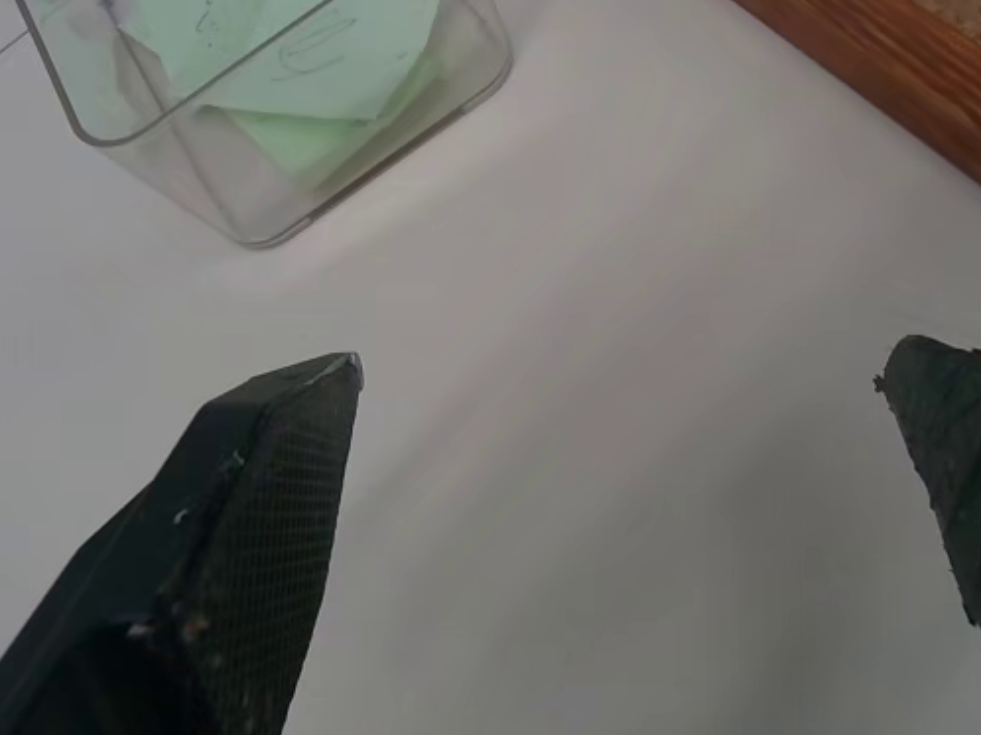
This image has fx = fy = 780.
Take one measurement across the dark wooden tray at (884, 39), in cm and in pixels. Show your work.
Actual size ≈ 2.4 cm
Opposite edges: (850, 86), (912, 2)
Size in the image = √((912 − 850)² + (86 − 2)²) = 104 px
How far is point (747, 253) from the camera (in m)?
0.18
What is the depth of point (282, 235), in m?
0.21
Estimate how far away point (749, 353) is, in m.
0.17
